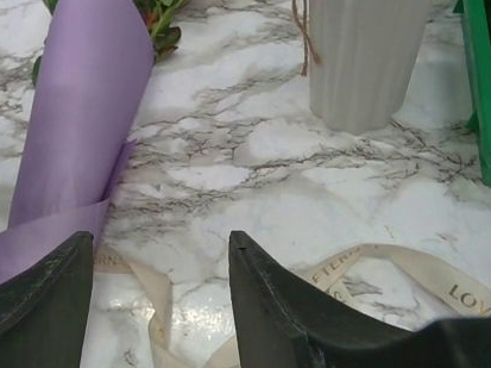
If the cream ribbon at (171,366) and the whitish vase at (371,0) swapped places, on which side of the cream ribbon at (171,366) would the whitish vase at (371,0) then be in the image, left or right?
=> left
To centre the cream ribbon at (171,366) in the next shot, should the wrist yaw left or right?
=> left
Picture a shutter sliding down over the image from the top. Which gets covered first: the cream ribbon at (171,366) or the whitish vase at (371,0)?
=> the whitish vase
